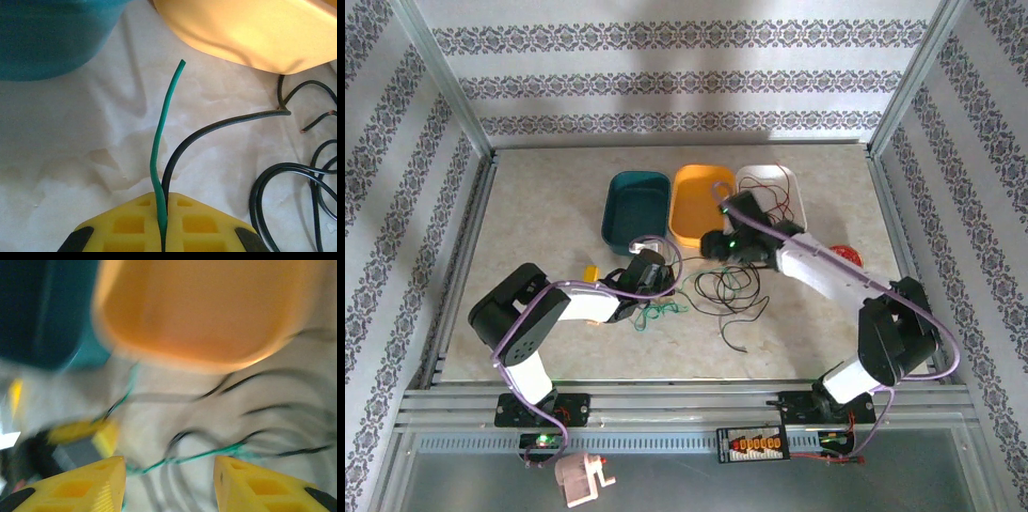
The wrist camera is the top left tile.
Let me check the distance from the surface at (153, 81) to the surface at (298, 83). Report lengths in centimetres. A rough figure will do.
14 centimetres
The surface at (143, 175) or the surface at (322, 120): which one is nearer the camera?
the surface at (143, 175)
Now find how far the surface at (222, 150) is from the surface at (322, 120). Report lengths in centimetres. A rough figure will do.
12 centimetres
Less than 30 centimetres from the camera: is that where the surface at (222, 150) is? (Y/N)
Y
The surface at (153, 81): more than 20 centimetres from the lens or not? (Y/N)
N
